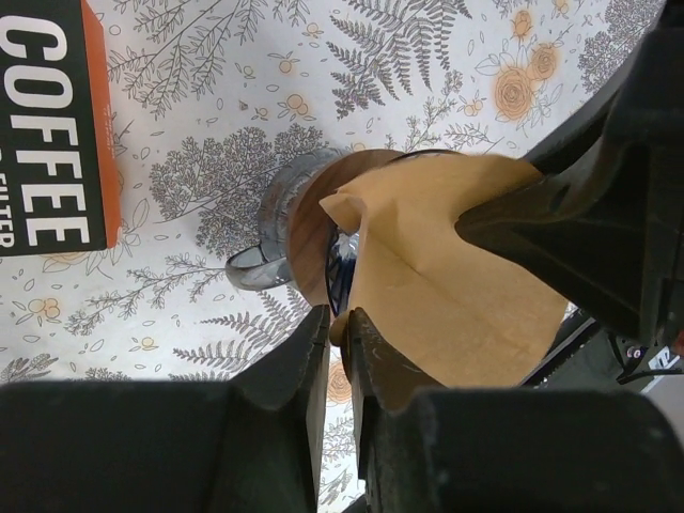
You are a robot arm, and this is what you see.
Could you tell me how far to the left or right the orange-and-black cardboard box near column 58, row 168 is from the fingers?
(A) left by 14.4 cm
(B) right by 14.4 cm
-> A
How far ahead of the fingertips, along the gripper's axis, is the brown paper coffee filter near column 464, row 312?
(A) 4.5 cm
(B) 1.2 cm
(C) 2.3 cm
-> C
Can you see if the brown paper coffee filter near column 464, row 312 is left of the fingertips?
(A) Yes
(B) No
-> B
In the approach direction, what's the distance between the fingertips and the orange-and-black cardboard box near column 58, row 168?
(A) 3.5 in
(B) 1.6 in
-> A
